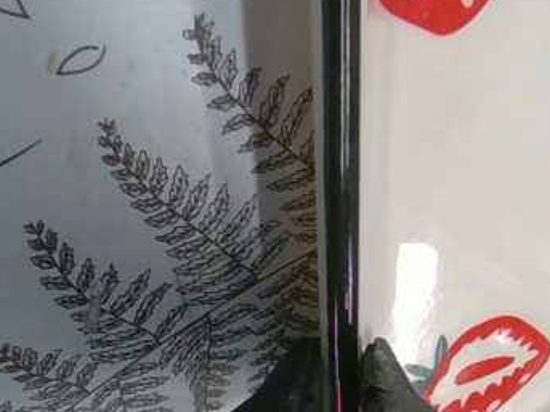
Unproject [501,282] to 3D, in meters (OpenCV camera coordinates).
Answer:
(0.059, 0.020, 0.173)

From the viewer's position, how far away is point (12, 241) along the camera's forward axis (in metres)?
0.102

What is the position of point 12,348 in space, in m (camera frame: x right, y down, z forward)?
(-0.040, 0.022, 0.110)

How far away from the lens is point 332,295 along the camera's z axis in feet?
0.432

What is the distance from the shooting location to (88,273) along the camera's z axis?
11.1cm

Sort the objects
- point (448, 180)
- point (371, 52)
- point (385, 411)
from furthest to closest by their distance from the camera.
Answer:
point (448, 180), point (371, 52), point (385, 411)

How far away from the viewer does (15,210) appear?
0.329 feet

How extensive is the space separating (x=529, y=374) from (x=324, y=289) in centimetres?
10.9

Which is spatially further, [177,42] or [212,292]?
[212,292]

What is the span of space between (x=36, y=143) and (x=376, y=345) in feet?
0.235

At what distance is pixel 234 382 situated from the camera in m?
0.140

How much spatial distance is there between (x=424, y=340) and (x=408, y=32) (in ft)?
0.258

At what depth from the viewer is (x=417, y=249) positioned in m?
0.147

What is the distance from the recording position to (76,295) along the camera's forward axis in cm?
11.2

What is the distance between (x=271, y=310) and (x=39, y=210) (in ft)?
0.169

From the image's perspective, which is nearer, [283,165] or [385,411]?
[385,411]

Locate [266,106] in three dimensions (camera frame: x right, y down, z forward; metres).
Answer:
(-0.001, -0.016, 0.114)

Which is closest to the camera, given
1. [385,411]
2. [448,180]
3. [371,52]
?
[385,411]

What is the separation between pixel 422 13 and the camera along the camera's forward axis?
0.119 meters

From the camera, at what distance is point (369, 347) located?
131 millimetres

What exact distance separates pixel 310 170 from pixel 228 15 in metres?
0.033

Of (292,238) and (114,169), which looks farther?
(292,238)

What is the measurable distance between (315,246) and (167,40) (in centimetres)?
5.1
